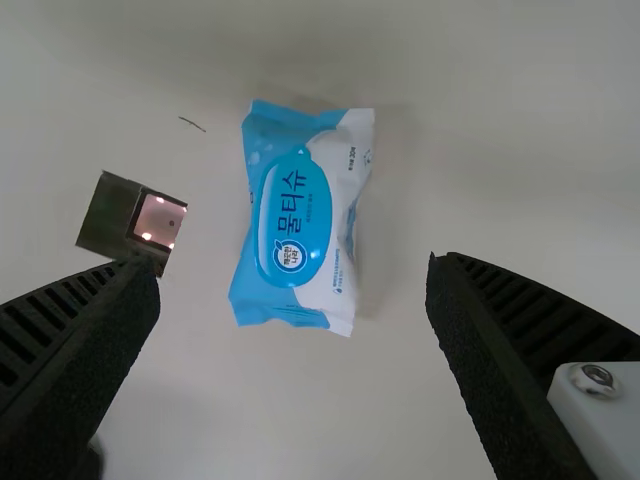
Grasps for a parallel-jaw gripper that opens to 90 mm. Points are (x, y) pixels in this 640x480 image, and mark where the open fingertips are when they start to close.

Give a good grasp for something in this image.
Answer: [[238, 213], [369, 226]]

